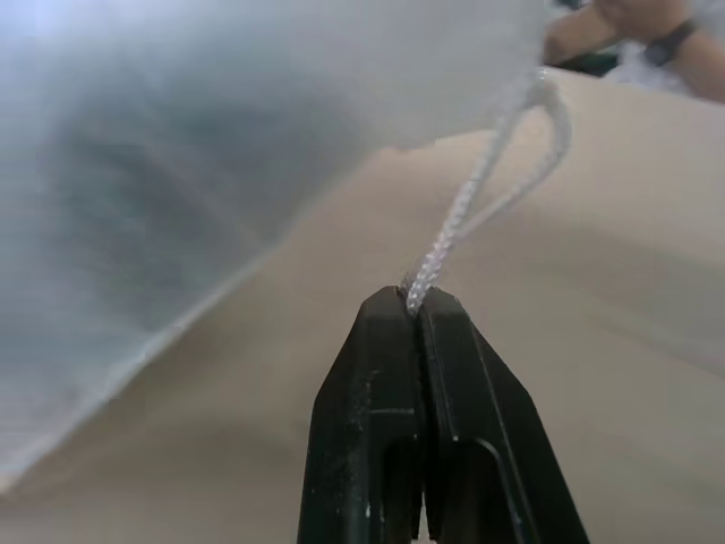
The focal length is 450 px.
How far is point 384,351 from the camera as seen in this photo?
70 millimetres

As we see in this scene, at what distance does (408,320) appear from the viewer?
3.10 inches

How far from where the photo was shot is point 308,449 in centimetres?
6.1

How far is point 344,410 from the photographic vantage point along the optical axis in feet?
0.20

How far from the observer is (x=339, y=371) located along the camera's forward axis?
6.9cm

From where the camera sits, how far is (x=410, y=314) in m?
0.08

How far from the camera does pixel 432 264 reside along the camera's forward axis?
9.1cm

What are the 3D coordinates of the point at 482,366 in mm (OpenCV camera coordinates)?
(18, 14, 67)

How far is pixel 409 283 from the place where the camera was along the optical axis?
0.292ft

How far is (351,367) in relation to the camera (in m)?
0.07

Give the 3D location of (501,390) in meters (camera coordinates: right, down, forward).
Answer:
(0.020, 0.017, 0.064)
